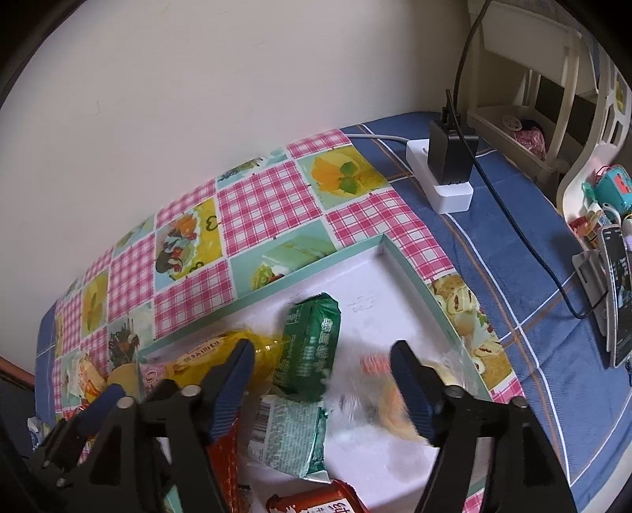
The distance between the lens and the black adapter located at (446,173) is 20.8 centimeters.
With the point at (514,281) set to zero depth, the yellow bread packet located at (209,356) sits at -3.0 centimeters.
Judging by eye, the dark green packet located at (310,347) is 16.6 centimeters from the camera.
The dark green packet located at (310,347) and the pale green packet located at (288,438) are 6.9 centimeters apart.
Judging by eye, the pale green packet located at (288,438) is 14.1 centimeters from the camera.
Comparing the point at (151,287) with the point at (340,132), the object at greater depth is the point at (340,132).
